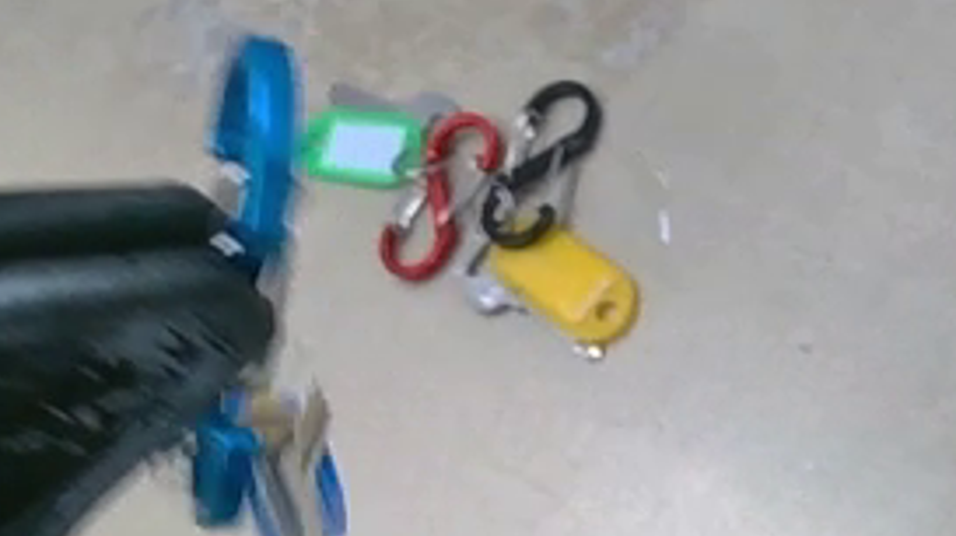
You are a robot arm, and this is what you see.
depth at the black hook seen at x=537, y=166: 38 centimetres
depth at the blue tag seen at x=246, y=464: 14 centimetres
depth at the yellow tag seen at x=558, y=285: 37 centimetres
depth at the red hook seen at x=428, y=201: 40 centimetres
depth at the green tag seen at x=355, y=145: 42 centimetres
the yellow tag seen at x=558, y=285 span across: 2 centimetres
